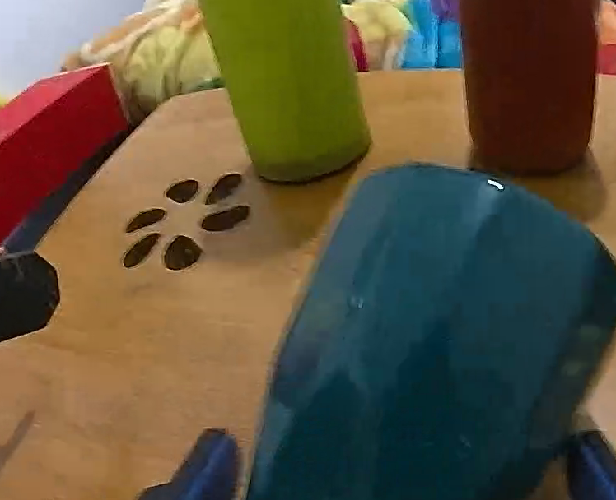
lens-to-spot at (188, 289) distance (cm)	22
depth diff the spot at (73, 211) - the spot at (5, 321) (cm)	21
nearer item, the spot at (304, 40) vs the spot at (282, 421)	spot at (282, 421)
camera depth of the spot at (426, 131) (cm)	26
the spot at (212, 310) distance from viewpoint (cm)	20
the spot at (304, 40) / the spot at (5, 321) distance (cm)	16
